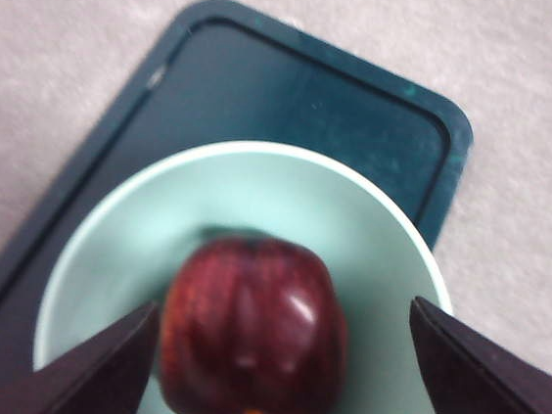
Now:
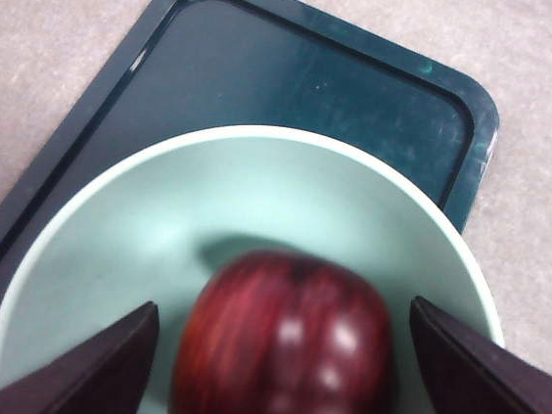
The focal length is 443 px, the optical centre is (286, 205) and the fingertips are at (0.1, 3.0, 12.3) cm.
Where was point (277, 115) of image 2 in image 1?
[276, 131]
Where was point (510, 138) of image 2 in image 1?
[483, 153]
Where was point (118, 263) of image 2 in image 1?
[137, 261]
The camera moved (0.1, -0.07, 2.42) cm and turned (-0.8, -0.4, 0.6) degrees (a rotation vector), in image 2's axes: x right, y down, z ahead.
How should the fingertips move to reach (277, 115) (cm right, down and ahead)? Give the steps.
Same point in image 1: (276, 131)
Lens distortion: small, but the point shifts too little to triangulate reliably
Estimated depth: about 19.2 cm
Right of the camera = (x - centre x) * depth / focal length = (277 - 286) * 19.2 / 443 = -0.4 cm
Down from the camera = (y - centre y) * depth / focal length = (115 - 205) * 19.2 / 443 = -3.9 cm
Offset = (right, down, depth) - fingertips = (-0.4, -3.9, 19.2) - (0.1, 3.0, 12.3) = (-0.5, -6.9, 6.9) cm
If I closed now, would that point be between the fingertips? no
